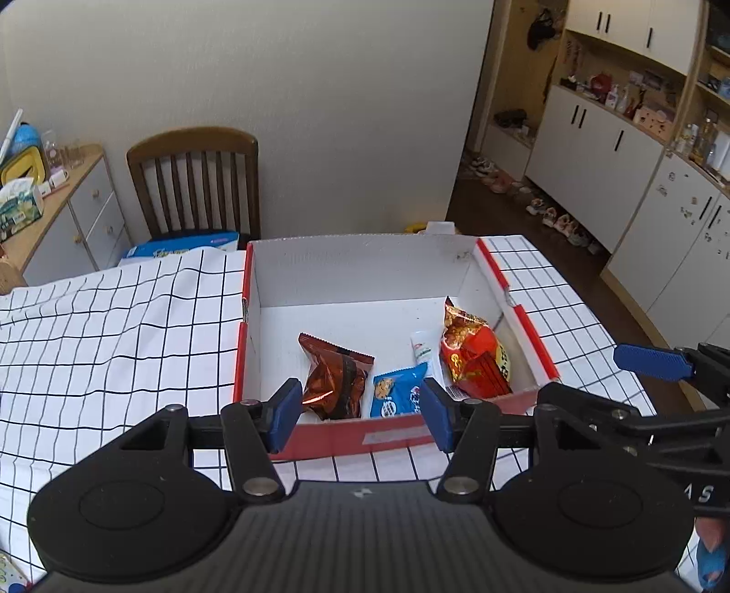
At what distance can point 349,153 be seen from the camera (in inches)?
42.22

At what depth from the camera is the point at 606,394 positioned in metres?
0.372

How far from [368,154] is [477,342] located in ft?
3.145

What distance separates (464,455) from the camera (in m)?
0.072

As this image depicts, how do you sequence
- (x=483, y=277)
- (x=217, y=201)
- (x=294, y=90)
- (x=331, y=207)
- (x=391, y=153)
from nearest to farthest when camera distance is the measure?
(x=483, y=277) → (x=294, y=90) → (x=217, y=201) → (x=391, y=153) → (x=331, y=207)

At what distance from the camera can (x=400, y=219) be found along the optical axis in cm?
134.6

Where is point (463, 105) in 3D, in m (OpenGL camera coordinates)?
(0.366, 0.710, -1.029)

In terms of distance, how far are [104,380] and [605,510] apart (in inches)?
17.80

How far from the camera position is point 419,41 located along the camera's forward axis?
2.690ft

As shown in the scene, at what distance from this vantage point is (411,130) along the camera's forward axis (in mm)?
1067

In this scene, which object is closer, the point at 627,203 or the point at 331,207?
the point at 331,207

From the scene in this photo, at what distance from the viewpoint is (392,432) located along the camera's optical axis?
26.4 cm

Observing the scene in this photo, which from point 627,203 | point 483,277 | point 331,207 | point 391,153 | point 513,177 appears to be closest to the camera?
point 483,277

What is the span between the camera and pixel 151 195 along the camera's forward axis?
0.931 m

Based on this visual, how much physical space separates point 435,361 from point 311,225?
1008 mm

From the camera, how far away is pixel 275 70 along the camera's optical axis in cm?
79.7

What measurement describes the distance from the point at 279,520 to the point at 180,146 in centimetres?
107.2

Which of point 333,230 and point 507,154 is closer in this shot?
point 333,230

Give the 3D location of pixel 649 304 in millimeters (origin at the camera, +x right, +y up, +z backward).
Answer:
(1641, 0, -1423)

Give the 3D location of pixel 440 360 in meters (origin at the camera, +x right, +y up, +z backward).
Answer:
(0.081, -0.057, -0.340)

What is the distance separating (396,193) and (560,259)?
1276mm

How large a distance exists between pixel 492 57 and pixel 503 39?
204mm

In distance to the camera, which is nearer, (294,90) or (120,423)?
(120,423)
